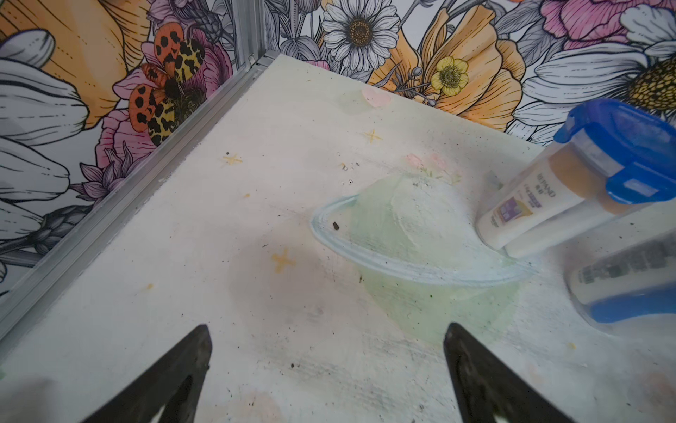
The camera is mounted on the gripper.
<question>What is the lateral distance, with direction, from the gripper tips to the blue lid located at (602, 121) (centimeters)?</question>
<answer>right by 19.4 cm</answer>
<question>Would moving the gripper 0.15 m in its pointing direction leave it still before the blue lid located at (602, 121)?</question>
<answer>no</answer>
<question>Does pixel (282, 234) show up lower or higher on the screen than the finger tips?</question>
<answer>higher</answer>
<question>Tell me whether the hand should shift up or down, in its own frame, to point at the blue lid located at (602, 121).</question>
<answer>up</answer>
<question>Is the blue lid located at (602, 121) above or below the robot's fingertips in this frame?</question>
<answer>above</answer>
